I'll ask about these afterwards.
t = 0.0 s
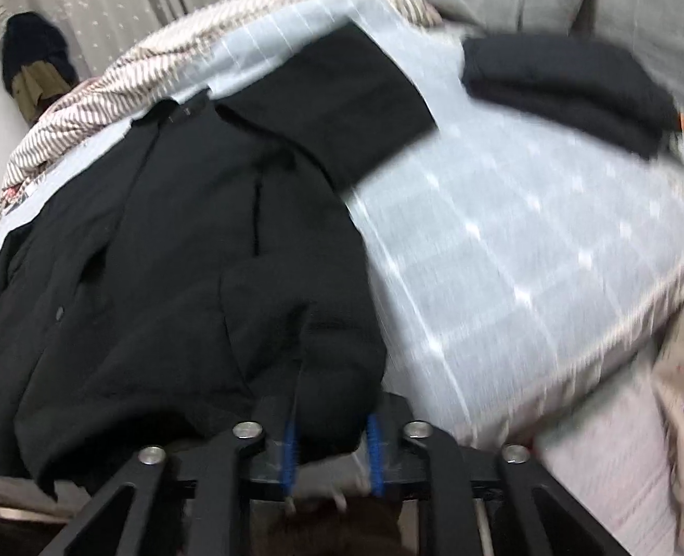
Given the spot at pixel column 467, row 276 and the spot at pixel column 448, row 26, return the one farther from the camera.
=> The spot at pixel column 448, row 26.
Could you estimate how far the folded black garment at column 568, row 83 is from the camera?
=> Approximately 252 millimeters.
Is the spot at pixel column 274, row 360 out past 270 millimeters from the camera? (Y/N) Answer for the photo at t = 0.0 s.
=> N.
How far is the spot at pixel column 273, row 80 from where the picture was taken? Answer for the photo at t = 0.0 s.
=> Approximately 275 millimeters.
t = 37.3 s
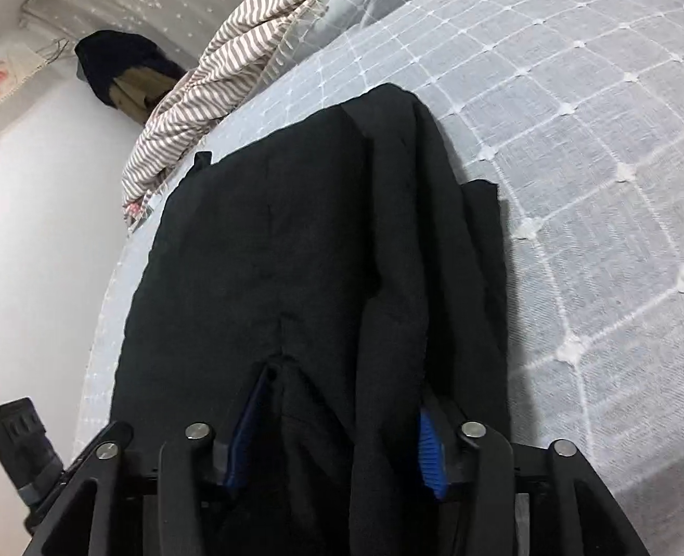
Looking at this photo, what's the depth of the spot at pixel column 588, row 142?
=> Approximately 134 millimeters.
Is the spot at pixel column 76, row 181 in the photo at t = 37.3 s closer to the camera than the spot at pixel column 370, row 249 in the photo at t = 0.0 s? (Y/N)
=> N.
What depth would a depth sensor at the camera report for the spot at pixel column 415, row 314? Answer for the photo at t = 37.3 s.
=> Approximately 118 millimeters.
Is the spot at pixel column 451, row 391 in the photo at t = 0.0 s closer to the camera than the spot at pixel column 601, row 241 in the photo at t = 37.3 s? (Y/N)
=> N.
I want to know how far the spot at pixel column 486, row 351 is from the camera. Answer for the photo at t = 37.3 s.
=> Approximately 116 millimeters.
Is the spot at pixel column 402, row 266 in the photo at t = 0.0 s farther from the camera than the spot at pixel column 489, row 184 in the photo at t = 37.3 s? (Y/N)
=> Y.
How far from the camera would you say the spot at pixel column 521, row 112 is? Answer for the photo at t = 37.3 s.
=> Approximately 176 millimeters.
